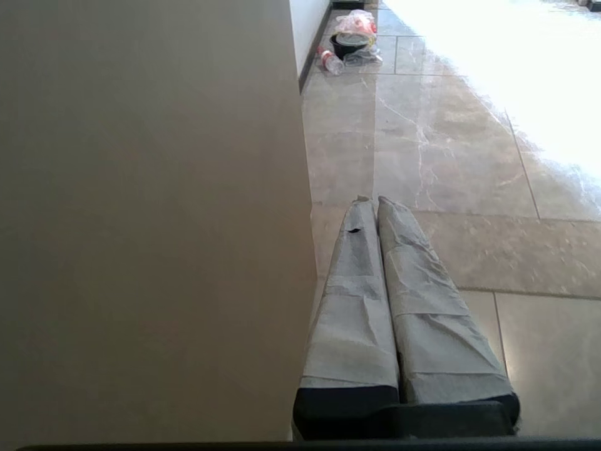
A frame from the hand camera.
Depth comparison of point [538, 77] and point [285, 134]: the farther is point [538, 77].
The camera is separated from point [566, 76] by 155 cm.
The segment joining point [566, 76] and point [533, 81] has a length of 15 cm.
The straight-line distance between point [499, 113] and point [538, 77] is 35 cm.
Weighing point [499, 113] against point [424, 77] for camera distance, the nearer is point [499, 113].
From the lens, point [533, 81] is about 154 cm away.
From the lens, point [570, 431] is about 68 cm away.
The direct distance between point [570, 431] and point [424, 77] works out to 136 cm.
